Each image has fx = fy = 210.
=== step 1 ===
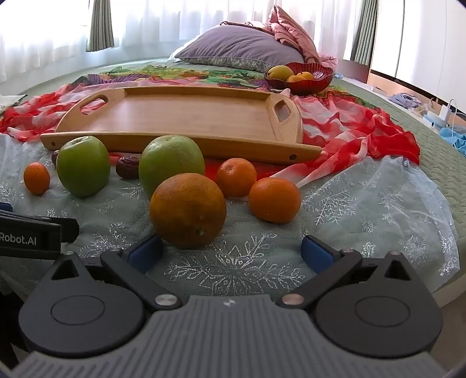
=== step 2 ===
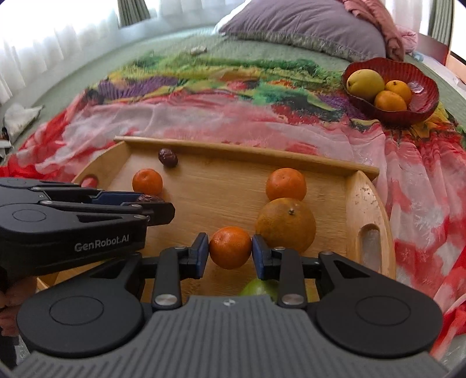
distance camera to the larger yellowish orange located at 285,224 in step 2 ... 6.2 inches.
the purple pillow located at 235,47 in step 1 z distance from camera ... 34.8 inches.
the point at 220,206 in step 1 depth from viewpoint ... 5.2 inches.
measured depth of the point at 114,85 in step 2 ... 18.6 inches.
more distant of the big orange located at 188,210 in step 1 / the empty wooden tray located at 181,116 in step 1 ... The empty wooden tray.
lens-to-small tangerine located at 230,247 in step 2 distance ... 5.3 inches.
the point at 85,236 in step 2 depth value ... 3.0 inches.
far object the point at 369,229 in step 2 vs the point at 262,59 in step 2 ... The point at 262,59 in step 2.
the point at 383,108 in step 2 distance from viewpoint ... 11.5 inches.
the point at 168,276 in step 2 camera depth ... 2.8 inches.
